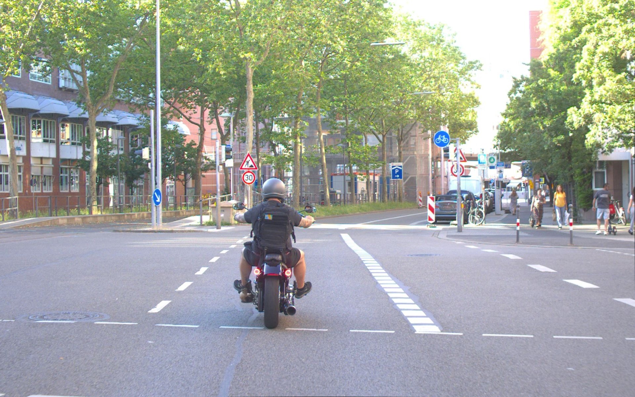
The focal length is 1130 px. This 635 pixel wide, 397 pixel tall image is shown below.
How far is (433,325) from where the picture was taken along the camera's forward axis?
12447 mm

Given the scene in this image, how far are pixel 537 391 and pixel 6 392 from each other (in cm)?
402

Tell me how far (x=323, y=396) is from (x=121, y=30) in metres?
55.6

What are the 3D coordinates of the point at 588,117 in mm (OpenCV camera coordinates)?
(9388, -2617, 38886)

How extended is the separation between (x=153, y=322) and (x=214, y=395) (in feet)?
14.6

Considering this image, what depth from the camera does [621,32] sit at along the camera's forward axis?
129ft

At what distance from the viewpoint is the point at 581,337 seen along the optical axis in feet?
38.2

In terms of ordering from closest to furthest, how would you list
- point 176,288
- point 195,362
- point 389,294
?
1. point 195,362
2. point 389,294
3. point 176,288

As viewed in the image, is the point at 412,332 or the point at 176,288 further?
the point at 176,288

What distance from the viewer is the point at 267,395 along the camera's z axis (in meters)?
8.36

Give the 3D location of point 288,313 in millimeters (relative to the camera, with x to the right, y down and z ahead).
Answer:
(-285, 1232, 11810)

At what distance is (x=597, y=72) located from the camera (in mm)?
38291

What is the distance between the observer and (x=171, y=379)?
9028 mm

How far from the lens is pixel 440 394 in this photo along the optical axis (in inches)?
333

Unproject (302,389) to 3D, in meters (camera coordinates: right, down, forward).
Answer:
(-0.10, 1.47, 8.59)

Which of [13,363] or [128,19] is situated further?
[128,19]

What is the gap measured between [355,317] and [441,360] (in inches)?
131

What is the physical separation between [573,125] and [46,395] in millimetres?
33868

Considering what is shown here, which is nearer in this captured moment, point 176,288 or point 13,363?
point 13,363

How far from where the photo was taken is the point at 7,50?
1917 inches

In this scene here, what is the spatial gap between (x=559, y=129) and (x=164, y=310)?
29.3 metres

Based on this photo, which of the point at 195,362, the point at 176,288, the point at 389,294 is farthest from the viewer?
the point at 176,288

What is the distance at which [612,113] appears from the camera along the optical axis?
3662cm
